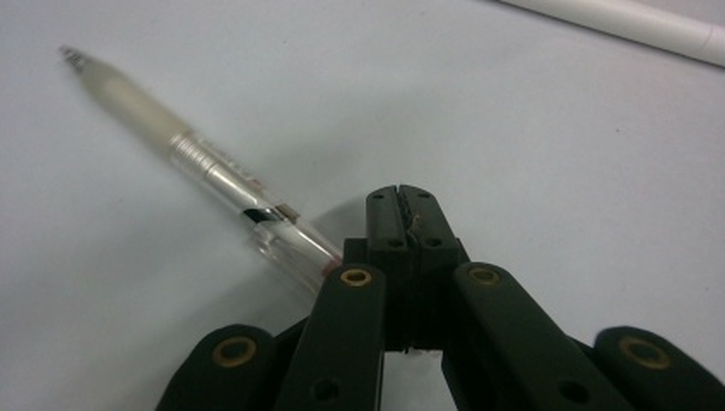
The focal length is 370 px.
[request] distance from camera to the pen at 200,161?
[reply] ~120 mm
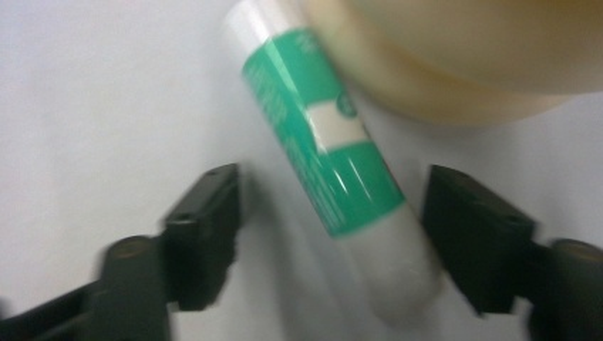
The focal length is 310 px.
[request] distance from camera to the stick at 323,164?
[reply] ~72 mm
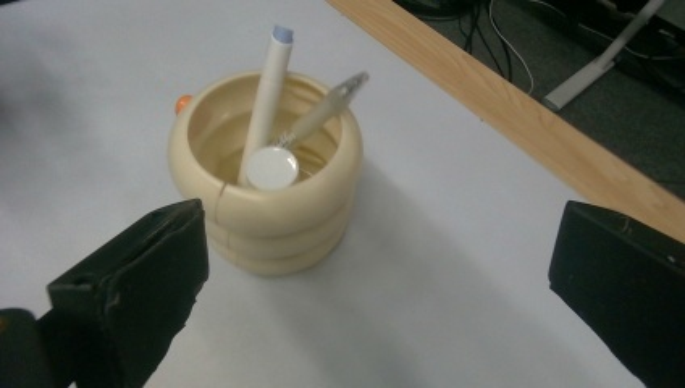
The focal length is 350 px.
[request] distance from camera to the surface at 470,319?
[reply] ~239 mm
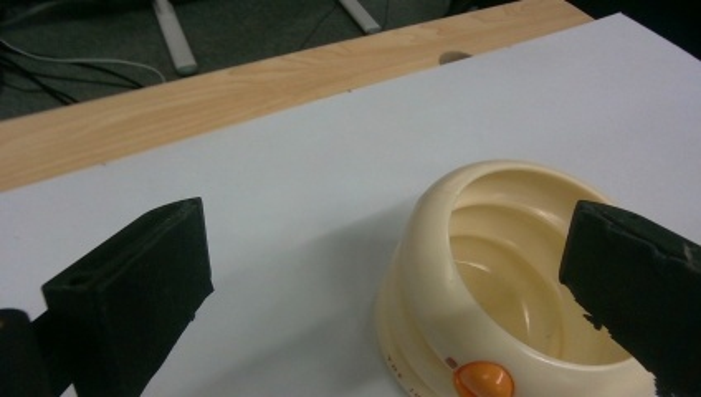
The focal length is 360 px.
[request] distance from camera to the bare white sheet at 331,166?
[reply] ~270 mm
